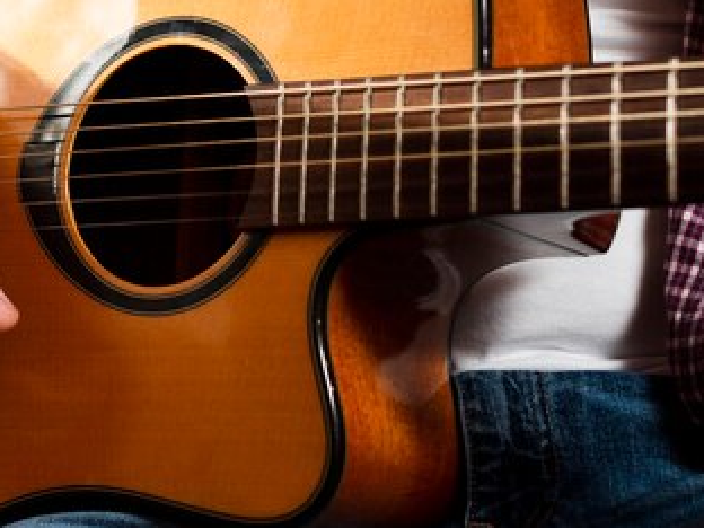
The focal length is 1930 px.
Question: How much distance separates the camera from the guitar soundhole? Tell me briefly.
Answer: 32.0 in or so.

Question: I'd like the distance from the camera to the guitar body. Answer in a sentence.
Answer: It's 30.8 in away.

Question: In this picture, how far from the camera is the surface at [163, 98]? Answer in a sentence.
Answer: It's about 31.1 in away.

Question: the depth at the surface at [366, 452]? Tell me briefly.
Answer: Estimated at 28.7 in.

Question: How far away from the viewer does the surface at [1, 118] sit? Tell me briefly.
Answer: Depth: 32.8 in.

